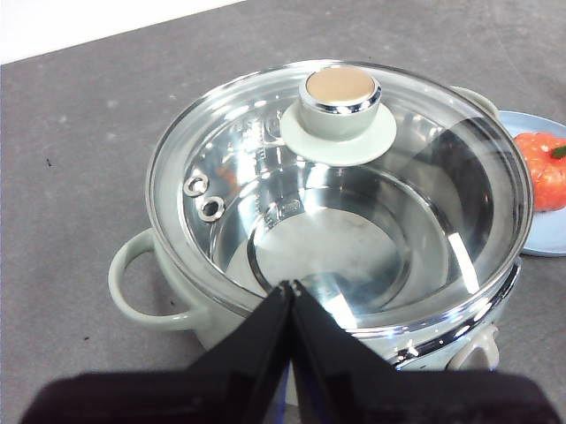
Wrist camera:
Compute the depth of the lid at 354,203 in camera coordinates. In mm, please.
approximately 372 mm
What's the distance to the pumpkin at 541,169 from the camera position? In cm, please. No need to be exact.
approximately 37 cm
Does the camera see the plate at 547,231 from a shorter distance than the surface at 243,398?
nope
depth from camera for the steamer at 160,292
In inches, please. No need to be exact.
approximately 14 in
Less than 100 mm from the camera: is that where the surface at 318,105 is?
nope
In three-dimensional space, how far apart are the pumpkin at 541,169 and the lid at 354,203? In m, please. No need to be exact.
approximately 0.17 m
